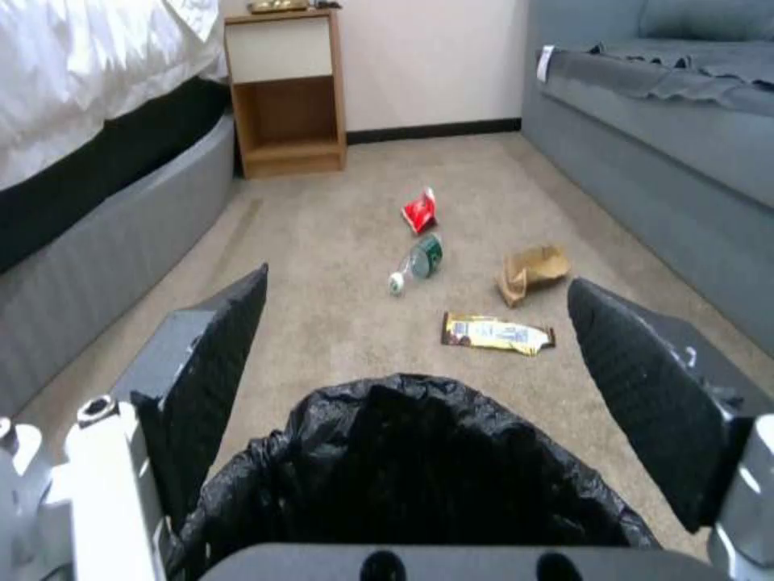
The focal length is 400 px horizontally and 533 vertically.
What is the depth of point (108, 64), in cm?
79.2
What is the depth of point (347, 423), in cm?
24.1
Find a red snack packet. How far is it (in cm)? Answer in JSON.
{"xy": [420, 211], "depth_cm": 112.6}
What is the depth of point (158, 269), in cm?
97.9
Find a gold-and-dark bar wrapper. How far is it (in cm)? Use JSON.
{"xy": [497, 333], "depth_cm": 75.9}
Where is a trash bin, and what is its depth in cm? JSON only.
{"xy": [403, 476], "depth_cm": 24.5}
